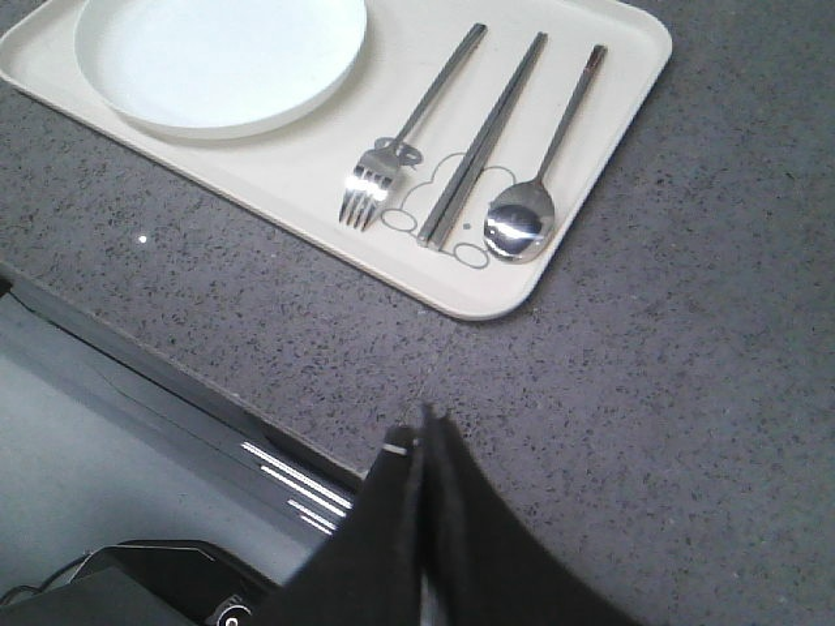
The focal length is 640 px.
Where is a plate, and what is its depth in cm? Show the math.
Position in the image: (189, 68)
Edges: (81, 69), (349, 69)
Size in the image = 349 - 81 = 268 px
Real size: about 16.9 cm
Distance = focal length * real size / size in the image = 640 * 16.9 / 268 = 40.4 cm
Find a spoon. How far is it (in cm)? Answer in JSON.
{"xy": [519, 221], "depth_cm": 35.5}
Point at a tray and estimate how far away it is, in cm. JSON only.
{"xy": [285, 175], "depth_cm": 37.9}
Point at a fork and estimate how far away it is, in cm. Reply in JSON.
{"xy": [379, 166], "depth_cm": 37.0}
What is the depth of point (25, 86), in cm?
40.7
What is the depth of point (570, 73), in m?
0.420
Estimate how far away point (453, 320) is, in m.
0.335
